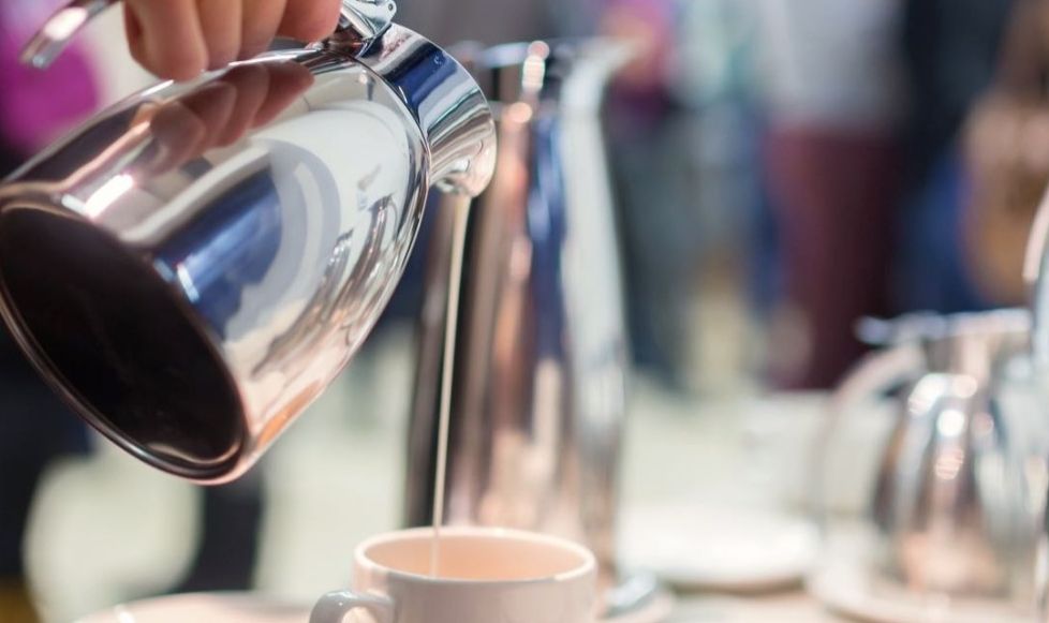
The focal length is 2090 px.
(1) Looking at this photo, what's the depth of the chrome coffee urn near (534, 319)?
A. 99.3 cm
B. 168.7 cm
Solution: A
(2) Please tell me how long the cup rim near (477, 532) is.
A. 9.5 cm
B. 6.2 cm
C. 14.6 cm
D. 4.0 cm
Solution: A
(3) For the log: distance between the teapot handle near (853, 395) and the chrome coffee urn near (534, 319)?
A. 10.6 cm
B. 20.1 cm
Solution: B
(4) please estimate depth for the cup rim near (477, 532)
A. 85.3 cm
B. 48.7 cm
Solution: A
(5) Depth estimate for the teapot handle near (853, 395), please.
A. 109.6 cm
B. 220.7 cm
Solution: A
